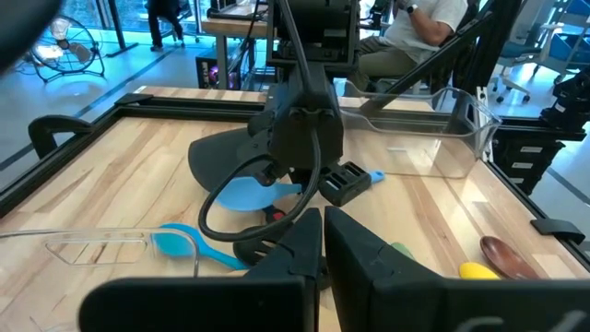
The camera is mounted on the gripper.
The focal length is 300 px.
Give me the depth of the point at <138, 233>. Close to 365 mm.
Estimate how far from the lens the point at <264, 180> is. It's about 314 mm away.
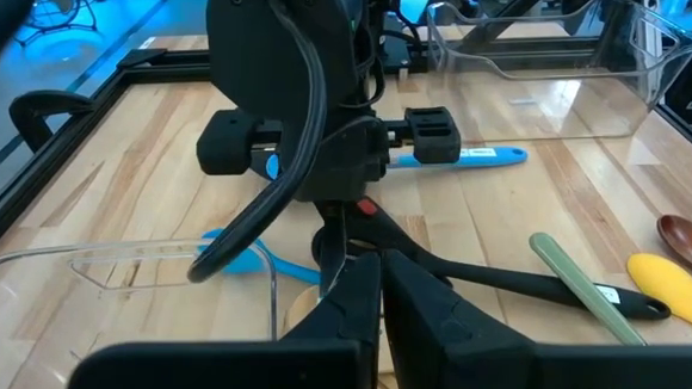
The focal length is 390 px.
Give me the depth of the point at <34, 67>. Close to 2672 mm.
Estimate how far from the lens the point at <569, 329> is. It's about 276 mm away.
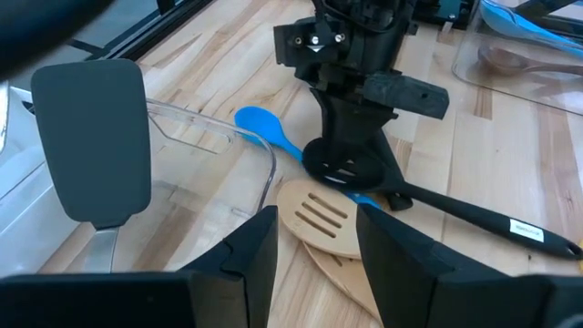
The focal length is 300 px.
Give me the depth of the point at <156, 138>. Close to 343 mm.
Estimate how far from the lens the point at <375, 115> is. It's about 246 mm away.
